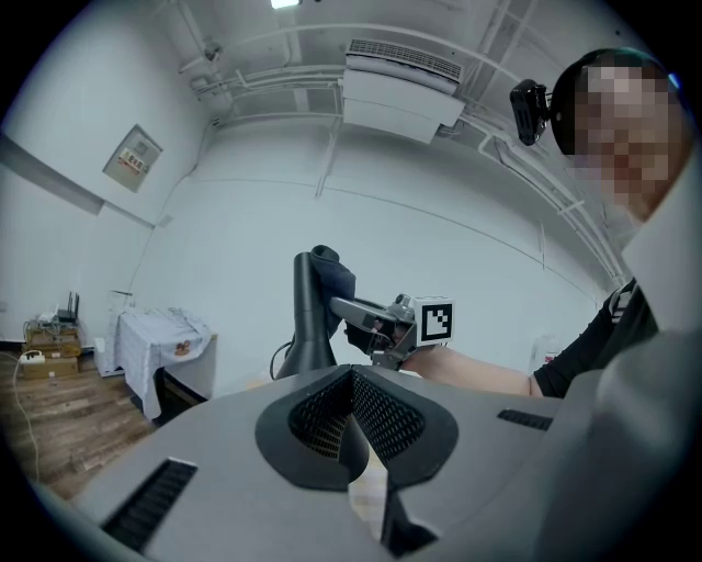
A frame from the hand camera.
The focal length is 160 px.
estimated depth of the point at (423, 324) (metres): 0.21
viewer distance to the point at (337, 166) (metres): 1.38
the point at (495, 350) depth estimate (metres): 1.13
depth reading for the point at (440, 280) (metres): 1.22
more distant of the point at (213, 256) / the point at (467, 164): point at (467, 164)
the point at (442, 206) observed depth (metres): 1.34
